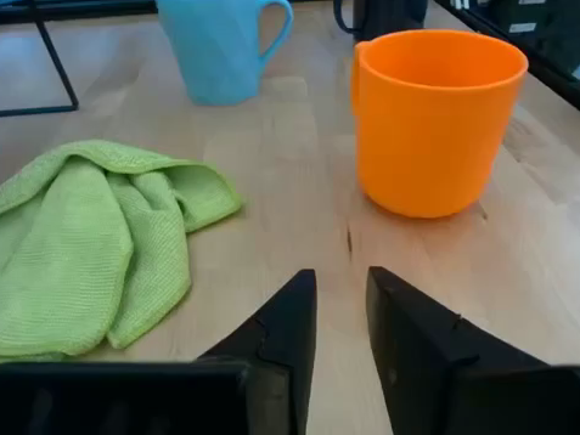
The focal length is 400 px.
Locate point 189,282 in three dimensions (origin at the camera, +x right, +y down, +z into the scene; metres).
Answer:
(-0.055, 0.035, 0.214)

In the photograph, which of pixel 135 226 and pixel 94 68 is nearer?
pixel 135 226

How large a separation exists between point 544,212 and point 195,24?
0.972ft

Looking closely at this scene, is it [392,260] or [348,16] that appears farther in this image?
[348,16]

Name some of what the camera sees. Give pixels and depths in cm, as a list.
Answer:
- crumpled green cloth (50, 242): 21.7 cm
- small orange mug (433, 120): 19.0 cm

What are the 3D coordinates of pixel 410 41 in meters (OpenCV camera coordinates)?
(0.073, -0.107, 0.238)

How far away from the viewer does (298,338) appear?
6.8 cm

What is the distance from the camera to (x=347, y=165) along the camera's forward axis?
0.295m

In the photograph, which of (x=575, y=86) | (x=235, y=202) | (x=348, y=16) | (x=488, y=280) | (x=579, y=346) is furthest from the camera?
(x=348, y=16)

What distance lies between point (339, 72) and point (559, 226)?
28.0 centimetres

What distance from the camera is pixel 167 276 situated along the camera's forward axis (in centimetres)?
20.7

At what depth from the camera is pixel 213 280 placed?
219 millimetres

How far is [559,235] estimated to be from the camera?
22.8cm

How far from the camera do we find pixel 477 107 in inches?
7.20

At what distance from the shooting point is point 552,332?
7.14 inches

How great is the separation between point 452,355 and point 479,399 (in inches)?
0.56

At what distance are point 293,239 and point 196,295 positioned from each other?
0.216 feet

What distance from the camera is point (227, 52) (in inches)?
13.67
